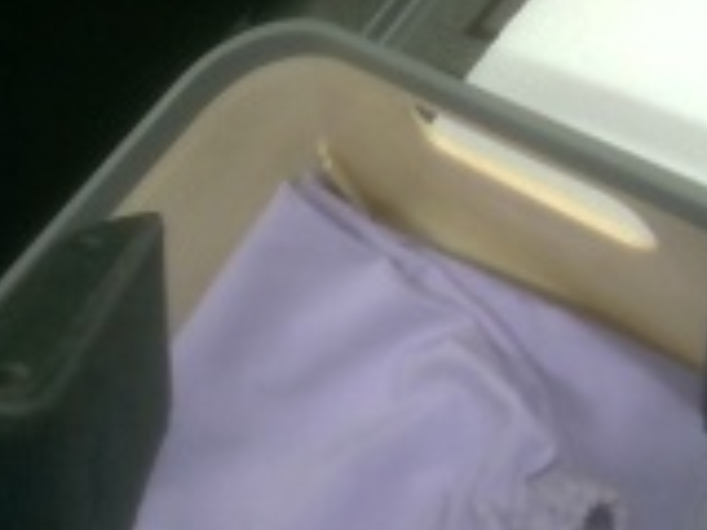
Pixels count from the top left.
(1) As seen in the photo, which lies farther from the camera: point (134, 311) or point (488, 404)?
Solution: point (488, 404)
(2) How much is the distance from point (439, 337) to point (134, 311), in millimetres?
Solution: 210 millimetres
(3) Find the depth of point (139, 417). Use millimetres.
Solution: 89 millimetres
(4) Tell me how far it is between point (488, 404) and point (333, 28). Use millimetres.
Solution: 115 millimetres
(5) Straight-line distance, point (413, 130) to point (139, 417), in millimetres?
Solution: 199 millimetres
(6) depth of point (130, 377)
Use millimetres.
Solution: 87 millimetres
